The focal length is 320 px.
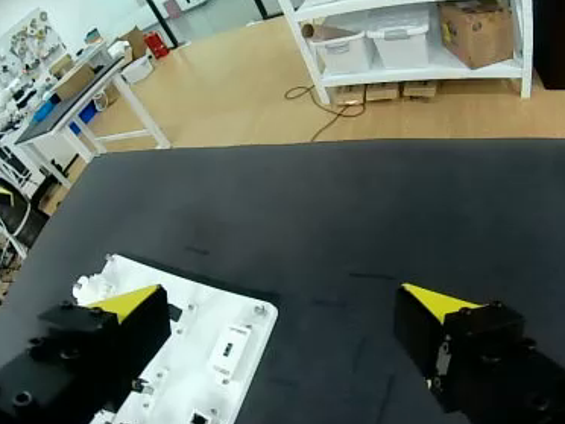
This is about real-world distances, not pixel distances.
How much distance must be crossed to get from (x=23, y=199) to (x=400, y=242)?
5.503ft

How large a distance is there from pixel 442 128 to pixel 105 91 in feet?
10.837

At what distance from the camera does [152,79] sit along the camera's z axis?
299.1 cm

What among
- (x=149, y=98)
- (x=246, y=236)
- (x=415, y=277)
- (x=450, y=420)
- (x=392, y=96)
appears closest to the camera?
(x=450, y=420)

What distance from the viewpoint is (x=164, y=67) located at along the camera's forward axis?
3.093 metres

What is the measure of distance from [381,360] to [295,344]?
7.9 centimetres

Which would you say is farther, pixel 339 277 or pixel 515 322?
pixel 339 277

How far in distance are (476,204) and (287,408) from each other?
0.835ft

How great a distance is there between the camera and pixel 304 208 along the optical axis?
1.196 feet

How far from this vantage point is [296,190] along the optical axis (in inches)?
15.28

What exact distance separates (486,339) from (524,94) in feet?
5.318

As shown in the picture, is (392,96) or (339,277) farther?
(392,96)

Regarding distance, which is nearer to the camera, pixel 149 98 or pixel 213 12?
pixel 149 98

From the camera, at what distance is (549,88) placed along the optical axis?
107.5cm

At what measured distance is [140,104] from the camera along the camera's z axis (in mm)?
1680

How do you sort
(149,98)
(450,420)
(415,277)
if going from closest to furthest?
(450,420)
(415,277)
(149,98)

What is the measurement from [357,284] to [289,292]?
68 mm

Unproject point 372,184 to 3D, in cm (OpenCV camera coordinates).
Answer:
(9.9, -2.9, 34.4)

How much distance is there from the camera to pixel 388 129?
1.362m

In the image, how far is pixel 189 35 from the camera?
3.168m

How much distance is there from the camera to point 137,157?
0.631m

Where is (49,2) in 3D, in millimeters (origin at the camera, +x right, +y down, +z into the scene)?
(-2668, -2227, 2285)

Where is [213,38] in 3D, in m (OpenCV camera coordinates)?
(-0.773, -1.860, 3.073)
